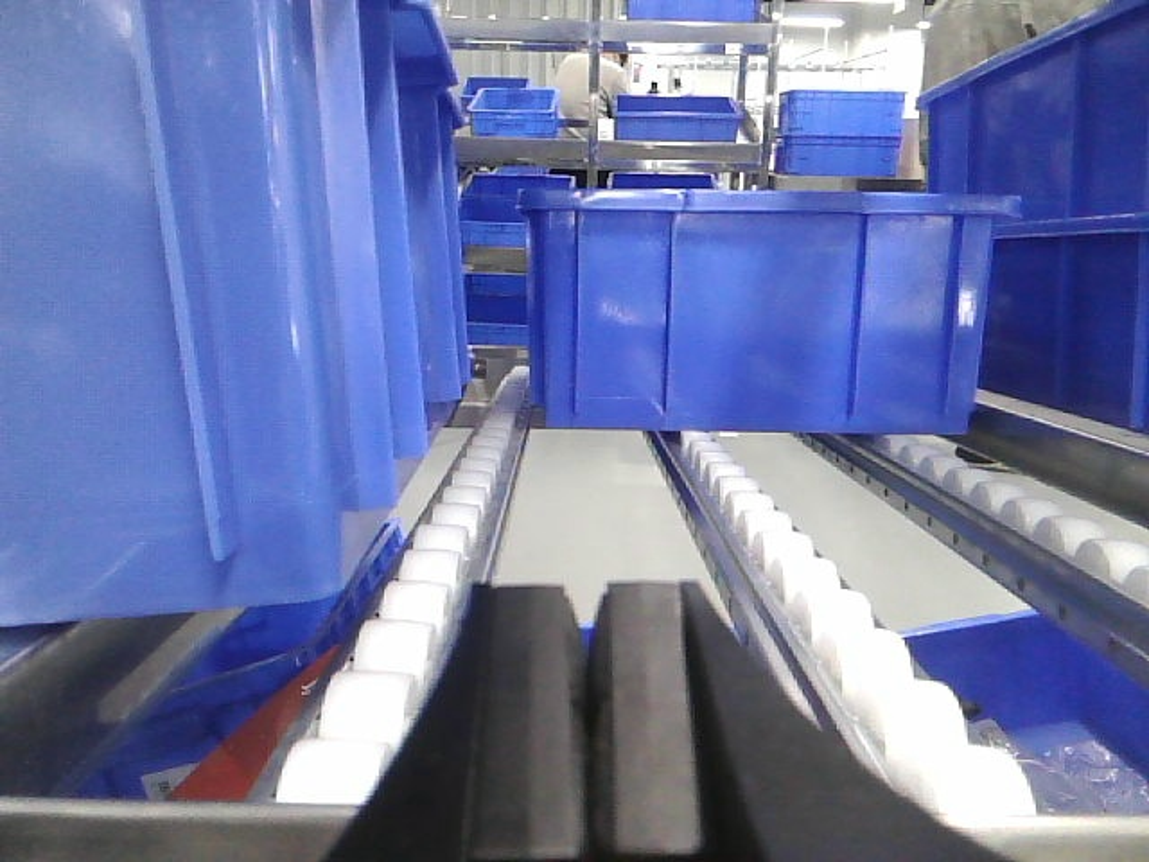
how wide would u say the large bright-blue plastic bin at (692, 309) is
[m]
About 0.169 m.
How far does the large bright-blue plastic bin at (692, 309) extend at its longest? [m]
Around 0.319 m long.
Say the depth of the large bright-blue plastic bin at (692, 309). [m]
Approximately 0.636 m.
